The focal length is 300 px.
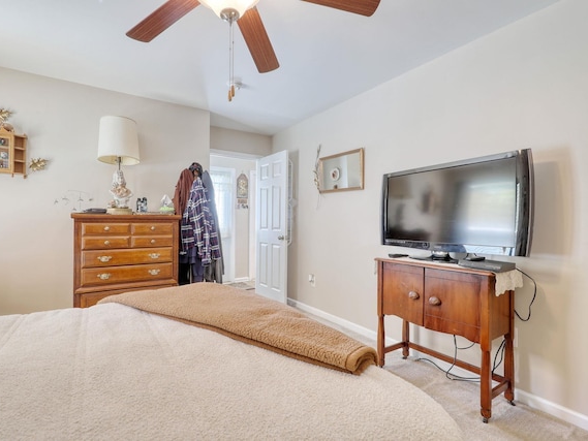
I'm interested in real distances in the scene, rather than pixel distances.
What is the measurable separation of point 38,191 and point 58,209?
0.69ft

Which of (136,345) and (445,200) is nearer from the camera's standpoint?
(136,345)

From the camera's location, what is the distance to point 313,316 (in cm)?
358

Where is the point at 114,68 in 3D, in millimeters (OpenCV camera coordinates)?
(-1557, -1312, 2516)

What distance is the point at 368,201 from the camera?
297 cm

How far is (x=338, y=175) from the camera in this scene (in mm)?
3282

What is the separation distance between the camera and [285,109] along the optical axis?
3444 millimetres

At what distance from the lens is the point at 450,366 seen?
7.59 feet

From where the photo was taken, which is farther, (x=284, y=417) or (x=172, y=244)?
(x=172, y=244)

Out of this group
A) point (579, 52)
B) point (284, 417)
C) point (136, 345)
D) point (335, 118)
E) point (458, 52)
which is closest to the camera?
point (284, 417)

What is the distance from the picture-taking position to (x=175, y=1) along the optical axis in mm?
1298

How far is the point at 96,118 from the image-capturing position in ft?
9.39

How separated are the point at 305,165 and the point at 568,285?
2703 mm

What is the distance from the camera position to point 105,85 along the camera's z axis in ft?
9.26

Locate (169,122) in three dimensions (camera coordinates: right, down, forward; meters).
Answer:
(-1.39, -1.09, 3.27)

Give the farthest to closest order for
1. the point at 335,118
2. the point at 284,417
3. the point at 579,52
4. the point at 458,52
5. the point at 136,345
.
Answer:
the point at 335,118
the point at 458,52
the point at 579,52
the point at 136,345
the point at 284,417

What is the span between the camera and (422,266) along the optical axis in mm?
2027

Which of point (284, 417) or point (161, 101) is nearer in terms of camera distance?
point (284, 417)

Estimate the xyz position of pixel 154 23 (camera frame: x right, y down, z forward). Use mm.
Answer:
(-685, -966, 1432)

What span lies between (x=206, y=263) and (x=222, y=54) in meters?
1.95

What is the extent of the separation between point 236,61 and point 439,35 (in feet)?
4.97

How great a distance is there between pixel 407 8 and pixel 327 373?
209 cm

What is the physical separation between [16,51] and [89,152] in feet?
2.95
